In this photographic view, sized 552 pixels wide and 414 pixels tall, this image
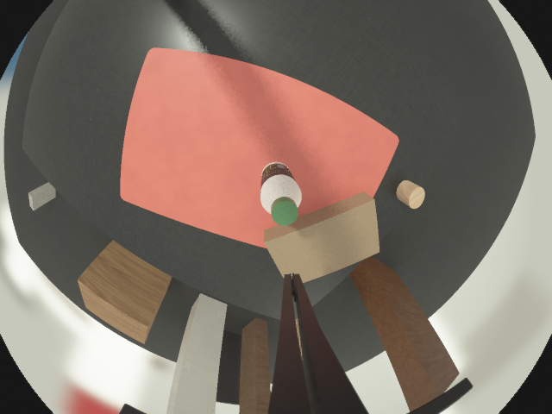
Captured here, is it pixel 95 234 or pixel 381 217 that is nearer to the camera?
pixel 381 217

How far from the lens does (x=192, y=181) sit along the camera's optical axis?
34.1cm

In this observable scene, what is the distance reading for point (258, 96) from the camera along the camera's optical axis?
0.286 m

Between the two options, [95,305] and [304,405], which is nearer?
[304,405]

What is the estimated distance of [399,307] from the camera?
92.8 cm

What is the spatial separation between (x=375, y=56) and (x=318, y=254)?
42.6 cm

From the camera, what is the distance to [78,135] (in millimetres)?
261

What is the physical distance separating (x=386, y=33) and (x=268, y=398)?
218.4cm

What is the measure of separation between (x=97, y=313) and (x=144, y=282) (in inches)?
23.22

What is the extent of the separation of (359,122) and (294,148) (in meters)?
0.139

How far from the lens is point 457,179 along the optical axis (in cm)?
128.9

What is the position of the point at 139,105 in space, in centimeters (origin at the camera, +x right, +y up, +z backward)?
(-26.9, 20.0, -26.6)

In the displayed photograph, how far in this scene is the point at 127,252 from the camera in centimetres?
118.3

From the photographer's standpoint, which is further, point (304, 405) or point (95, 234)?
point (95, 234)

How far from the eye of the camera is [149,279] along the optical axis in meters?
1.161

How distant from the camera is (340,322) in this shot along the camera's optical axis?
6.605 feet

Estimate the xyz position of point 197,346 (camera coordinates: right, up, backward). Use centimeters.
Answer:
(-62.8, -112.0, -113.9)
